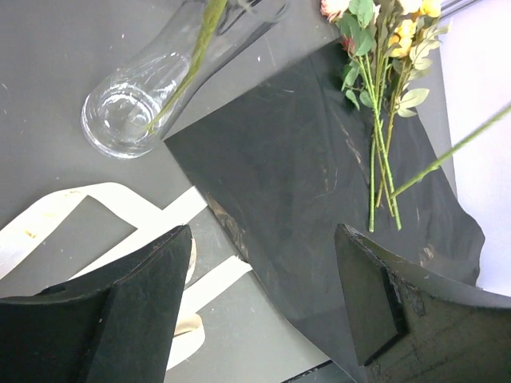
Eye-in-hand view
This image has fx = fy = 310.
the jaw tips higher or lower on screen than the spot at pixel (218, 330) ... higher
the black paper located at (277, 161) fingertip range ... 0.256 metres
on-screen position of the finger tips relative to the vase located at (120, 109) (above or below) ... below
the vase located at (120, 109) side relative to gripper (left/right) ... left
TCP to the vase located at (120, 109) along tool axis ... 0.156 metres
